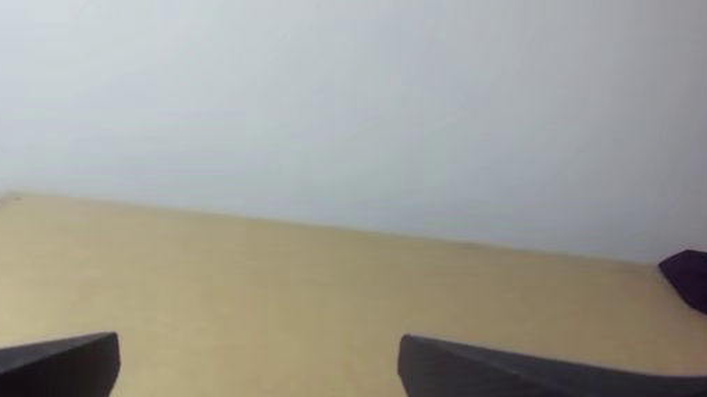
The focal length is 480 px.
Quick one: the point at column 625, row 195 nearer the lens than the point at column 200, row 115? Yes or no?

No

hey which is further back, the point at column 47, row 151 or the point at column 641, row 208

The point at column 641, row 208

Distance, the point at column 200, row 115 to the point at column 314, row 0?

222 millimetres

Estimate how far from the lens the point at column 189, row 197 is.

651 millimetres

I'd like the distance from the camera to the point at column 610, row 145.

788 millimetres

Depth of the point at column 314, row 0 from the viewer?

606 millimetres

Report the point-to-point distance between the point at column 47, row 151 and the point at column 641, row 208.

1065 millimetres

